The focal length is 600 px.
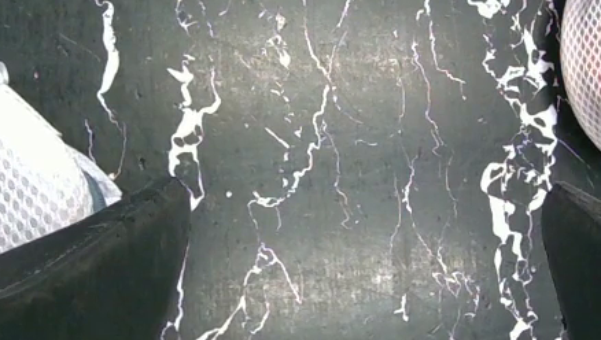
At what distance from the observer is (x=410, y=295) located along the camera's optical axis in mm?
360

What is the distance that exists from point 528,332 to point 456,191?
10.6 centimetres

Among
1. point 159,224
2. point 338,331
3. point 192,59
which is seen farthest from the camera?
point 338,331

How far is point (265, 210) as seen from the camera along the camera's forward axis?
34.2 cm

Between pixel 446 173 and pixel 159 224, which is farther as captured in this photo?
pixel 446 173

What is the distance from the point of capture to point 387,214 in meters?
0.355

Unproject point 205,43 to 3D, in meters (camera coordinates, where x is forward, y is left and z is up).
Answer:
(0.331, 0.051, 0.070)

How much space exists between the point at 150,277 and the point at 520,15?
314 millimetres

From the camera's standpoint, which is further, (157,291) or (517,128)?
(517,128)

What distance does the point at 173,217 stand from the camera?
14.8 cm

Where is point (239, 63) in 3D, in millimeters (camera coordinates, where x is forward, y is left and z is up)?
(335, 33, 60)

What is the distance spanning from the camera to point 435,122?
357mm

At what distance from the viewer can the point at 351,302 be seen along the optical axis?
0.354 meters

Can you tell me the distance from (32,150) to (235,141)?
147 millimetres

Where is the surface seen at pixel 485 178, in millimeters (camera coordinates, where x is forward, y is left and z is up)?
(364, -117, -6)

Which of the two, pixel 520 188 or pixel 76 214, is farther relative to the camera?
pixel 520 188

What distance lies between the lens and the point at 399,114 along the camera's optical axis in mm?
353

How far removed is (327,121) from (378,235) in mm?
74

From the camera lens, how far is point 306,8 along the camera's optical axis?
13.36 inches

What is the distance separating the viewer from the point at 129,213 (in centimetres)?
12.1

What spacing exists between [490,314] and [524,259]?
0.135 ft

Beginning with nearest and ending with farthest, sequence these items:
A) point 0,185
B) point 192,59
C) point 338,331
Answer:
point 0,185
point 192,59
point 338,331

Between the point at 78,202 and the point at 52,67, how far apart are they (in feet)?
0.477
